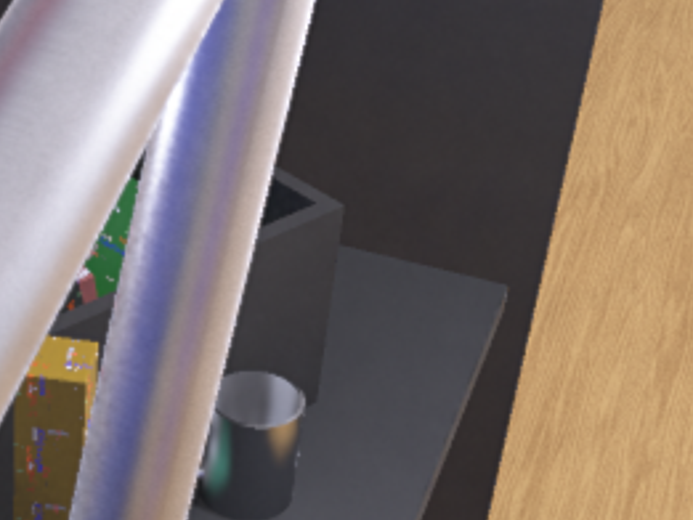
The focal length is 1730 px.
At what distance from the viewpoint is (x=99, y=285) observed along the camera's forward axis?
3.993 ft

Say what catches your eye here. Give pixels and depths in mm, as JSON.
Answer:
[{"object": "box", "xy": [49, 468], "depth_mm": 984}, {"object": "mug", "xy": [253, 455], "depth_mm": 1138}]

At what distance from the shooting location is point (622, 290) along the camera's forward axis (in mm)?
2724

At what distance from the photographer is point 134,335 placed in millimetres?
738

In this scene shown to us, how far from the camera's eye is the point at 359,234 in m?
1.711
